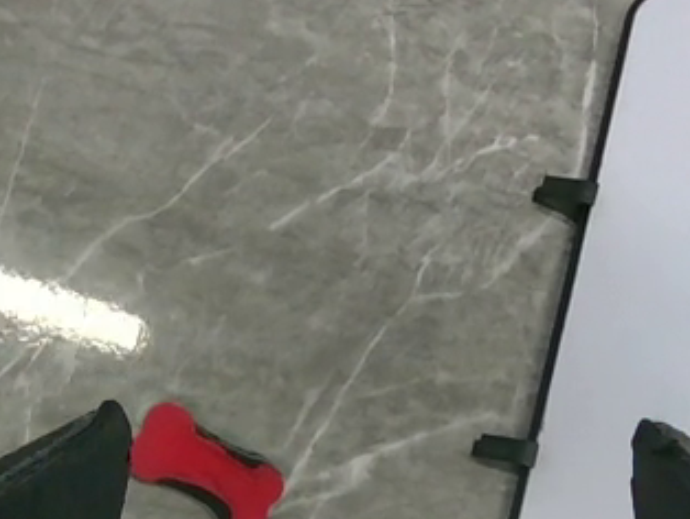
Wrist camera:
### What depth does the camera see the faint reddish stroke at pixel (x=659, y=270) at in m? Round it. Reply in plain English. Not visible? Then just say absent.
absent

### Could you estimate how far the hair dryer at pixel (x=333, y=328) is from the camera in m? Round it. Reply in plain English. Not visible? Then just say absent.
absent

### Say the depth of pixel (x=5, y=7). Report lengths in m. Round it. Reply in plain English.
The picture puts pixel (x=5, y=7) at a depth of 0.43 m.

### Estimate the camera's range to pixel (x=220, y=49). Report lengths in m. Round it. Reply in plain English.
In camera coordinates, pixel (x=220, y=49) has a depth of 0.46 m.

